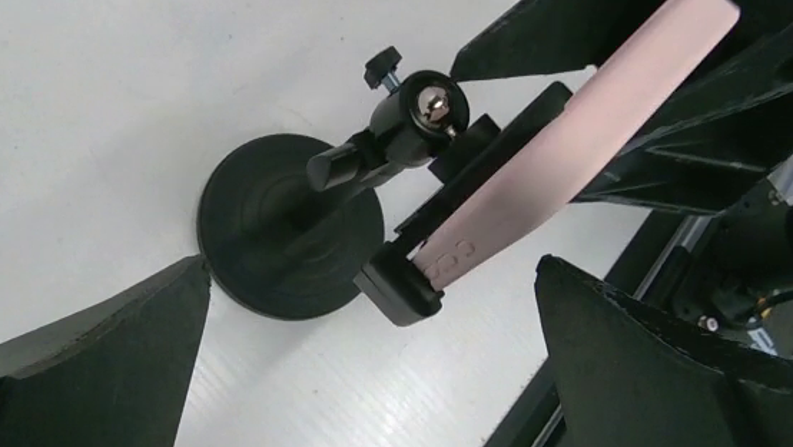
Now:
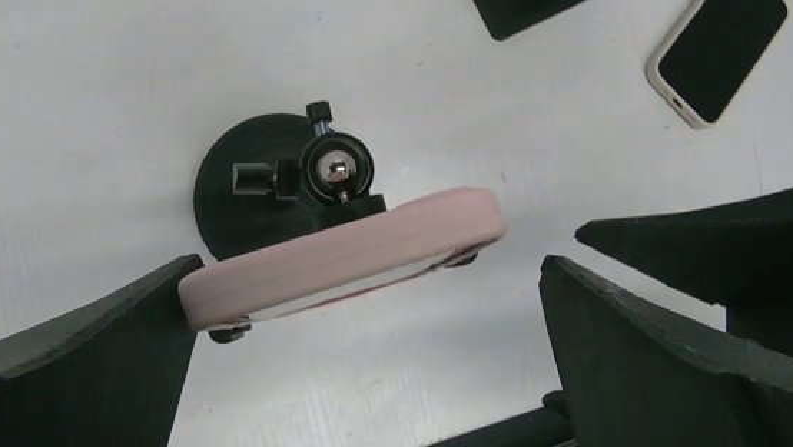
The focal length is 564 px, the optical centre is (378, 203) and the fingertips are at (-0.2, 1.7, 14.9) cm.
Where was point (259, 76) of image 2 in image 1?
[206, 115]
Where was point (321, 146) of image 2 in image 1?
[411, 89]
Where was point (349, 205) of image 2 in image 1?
[463, 137]
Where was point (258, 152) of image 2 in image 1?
[255, 182]
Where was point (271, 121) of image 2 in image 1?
[250, 149]
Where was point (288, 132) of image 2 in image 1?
[274, 153]
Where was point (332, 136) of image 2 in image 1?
[416, 74]
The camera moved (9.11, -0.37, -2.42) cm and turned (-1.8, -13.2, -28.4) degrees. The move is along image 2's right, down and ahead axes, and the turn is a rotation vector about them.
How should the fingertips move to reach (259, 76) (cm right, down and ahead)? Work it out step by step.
In image 1: (206, 115)
Lens distortion: small
Without the rotation = (206, 115) rotated by (1.8, 13.2, 28.4) degrees = (400, 62)
Shift in x = 400 − 259 = 141 px
Pixels from centre = 400 − 378 = 22 px
Depth = (focal length × move right − pixels from centre × move ahead) ÷ shift = (564 × 9.11 − 22 × (-2.42)) ÷ 141 = (5138.04 − (-53.24)) ÷ 141 = 5191.28 ÷ 141 = 36.8 cm
Right of the camera = (x − centre x) × depth ÷ focal length = (259 − 378) × 36.8 ÷ 564 = -7.8 cm
Down from the camera = (y − centre y) × depth ÷ focal length = (76 − 203) × 36.8 ÷ 564 = -8.3 cm
Offset = (right, down, depth) − fingertips = (-7.8, -8.3, 36.8) − (-0.2, 1.7, 14.9) = (-7.6, -10.0, 21.9) cm
Between the fingers? no
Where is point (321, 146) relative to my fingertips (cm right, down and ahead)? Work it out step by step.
In image 1: (411, 89)
Lens distortion: small
Without the rotation = (411, 89) rotated by (1.8, 13.2, 28.4) degrees = (600, 129)
Shift in x = 600 − 321 = 279 px
Pixels from centre = 600 − 378 = 222 px
Depth = (focal length × move right − pixels from centre × move ahead) ÷ shift = (564 × 9.11 − 222 × (-2.42)) ÷ 279 = (5138.04 − (-537.24)) ÷ 279 = 5675.28 ÷ 279 = 20.3 cm
Right of the camera = (x − centre x) × depth ÷ focal length = (321 − 378) × 20.3 ÷ 564 = -2.1 cm
Down from the camera = (y − centre y) × depth ÷ focal length = (146 − 203) × 20.3 ÷ 564 = -2.1 cm
Offset = (right, down, depth) − fingertips = (-2.1, -2.1, 20.3) − (-0.2, 1.7, 14.9) = (-1.9, -3.8, 5.4) cm
Between the fingers? no
